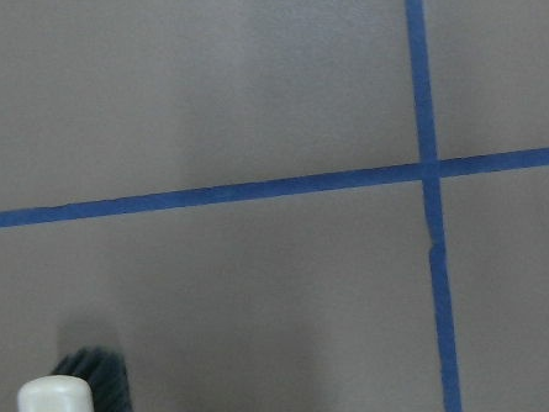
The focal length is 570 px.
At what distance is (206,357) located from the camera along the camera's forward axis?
1.113 feet

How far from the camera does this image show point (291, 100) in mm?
339

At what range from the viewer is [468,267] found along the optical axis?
320 mm

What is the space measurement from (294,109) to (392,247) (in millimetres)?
100

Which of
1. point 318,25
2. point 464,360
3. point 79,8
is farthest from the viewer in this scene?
point 79,8

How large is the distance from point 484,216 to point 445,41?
103mm

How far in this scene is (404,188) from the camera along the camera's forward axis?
1.074 feet

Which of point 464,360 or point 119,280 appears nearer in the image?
point 464,360

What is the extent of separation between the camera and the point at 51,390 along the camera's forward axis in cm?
29.3

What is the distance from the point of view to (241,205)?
34.1 cm

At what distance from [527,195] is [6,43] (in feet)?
1.07

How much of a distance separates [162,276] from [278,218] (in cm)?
7.9

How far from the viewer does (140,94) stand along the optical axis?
353 mm

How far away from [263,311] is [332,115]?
0.12m

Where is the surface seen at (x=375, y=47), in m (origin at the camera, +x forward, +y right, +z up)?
(0.334, 0.059, 0.092)

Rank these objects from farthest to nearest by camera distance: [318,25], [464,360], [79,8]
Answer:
1. [79,8]
2. [318,25]
3. [464,360]

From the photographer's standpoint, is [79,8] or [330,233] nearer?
[330,233]

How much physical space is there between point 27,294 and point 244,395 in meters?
0.15

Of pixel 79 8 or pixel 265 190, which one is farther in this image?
pixel 79 8

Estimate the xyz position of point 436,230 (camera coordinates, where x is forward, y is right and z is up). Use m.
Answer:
(0.324, 0.093, -0.014)

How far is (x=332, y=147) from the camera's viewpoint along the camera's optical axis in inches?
13.17

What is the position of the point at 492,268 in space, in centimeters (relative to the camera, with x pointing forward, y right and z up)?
(31.8, 12.4, -3.5)

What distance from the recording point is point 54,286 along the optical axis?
0.35 meters
